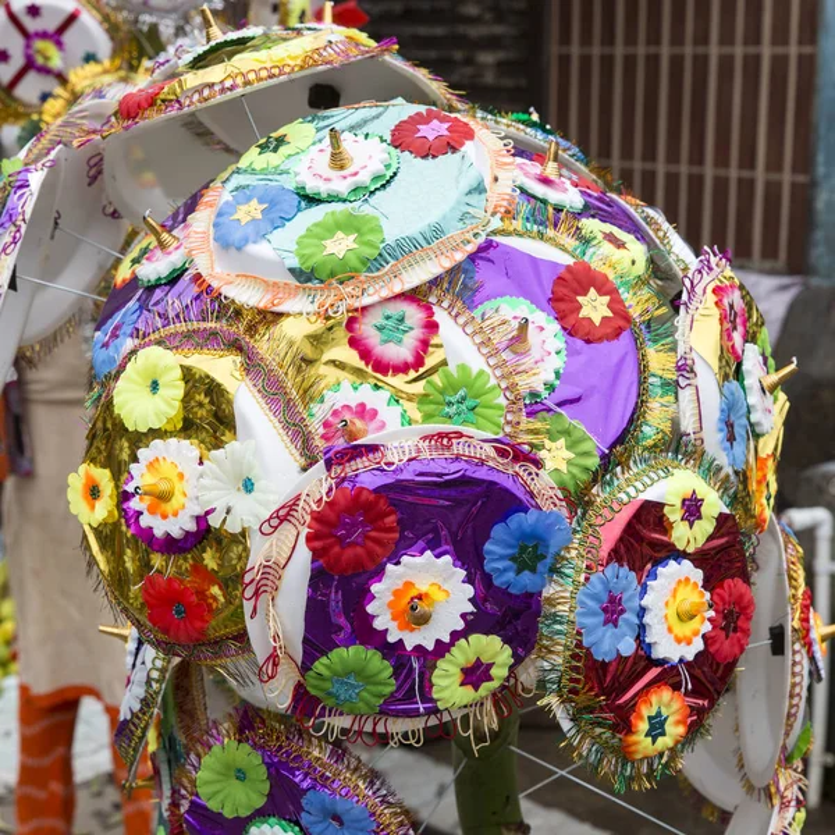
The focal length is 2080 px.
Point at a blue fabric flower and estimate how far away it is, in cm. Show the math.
Pixel: (608, 613)
Edge pixels: (606, 660), (613, 562)
Apparent span = √((613 - 606)² + (660 - 562)²) = 98 px
Actual span ≈ 7.0 cm
Distance from the camera = focal length × actual span / apparent span = 2080 × 7.0 / 98 = 148.6 cm
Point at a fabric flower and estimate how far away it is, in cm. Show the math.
Pixel: (420, 600)
Edge pixels: (373, 618), (468, 583)
Apparent span = √((468 - 373)² + (618 - 583)²) = 101 px
Actual span ≈ 7.0 cm
Distance from the camera = focal length × actual span / apparent span = 2080 × 7.0 / 101 = 144.2 cm
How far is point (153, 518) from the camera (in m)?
1.497
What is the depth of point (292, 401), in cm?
148.1
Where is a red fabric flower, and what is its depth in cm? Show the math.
Pixel: (352, 530)
Edge pixels: (313, 555), (391, 507)
Apparent span = √((391 - 313)² + (555 - 507)²) = 92 px
Actual span ≈ 6.3 cm
Distance from the camera = focal length × actual span / apparent span = 2080 × 6.3 / 92 = 142.4 cm
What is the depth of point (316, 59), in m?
1.630
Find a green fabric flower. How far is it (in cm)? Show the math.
Pixel: (351, 679)
Edge pixels: (305, 677), (393, 682)
Apparent span = √((393 - 305)² + (682 - 677)²) = 88 px
Actual span ≈ 6.2 cm
Distance from the camera = focal length × actual span / apparent span = 2080 × 6.2 / 88 = 146.5 cm
